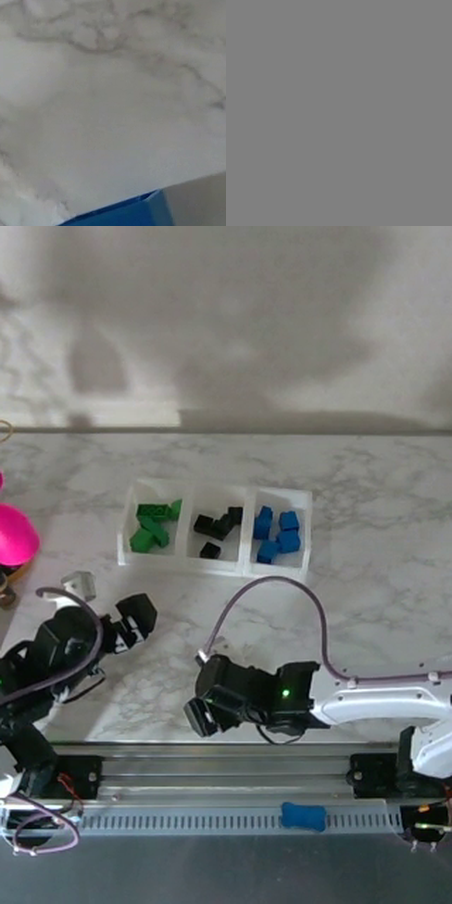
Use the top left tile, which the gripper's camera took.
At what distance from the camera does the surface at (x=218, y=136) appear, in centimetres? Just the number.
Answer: 13.7
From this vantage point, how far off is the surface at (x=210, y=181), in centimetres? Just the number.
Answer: 13.6
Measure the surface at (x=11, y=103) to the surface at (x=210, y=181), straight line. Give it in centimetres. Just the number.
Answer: 7.5
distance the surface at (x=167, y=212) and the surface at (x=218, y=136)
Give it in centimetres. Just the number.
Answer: 2.9
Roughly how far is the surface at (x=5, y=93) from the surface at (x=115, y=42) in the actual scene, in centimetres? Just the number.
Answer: 4.4
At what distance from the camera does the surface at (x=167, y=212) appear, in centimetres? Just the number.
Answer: 13.4
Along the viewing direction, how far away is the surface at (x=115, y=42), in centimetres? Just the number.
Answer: 14.7
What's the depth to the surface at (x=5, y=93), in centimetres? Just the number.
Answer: 15.6
